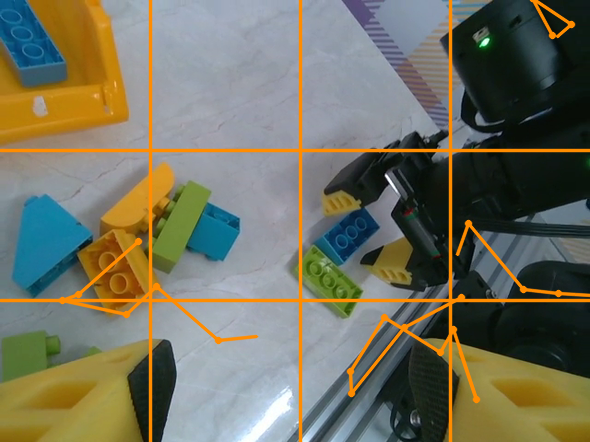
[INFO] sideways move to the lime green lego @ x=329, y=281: right by 35 mm
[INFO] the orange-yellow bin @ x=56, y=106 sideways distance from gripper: left by 156 mm
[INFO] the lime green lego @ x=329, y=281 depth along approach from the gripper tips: 198 mm
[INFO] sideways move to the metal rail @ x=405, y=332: right by 112 mm
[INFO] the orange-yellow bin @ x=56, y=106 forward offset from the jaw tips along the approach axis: 180 mm
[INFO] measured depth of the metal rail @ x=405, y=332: 348 mm
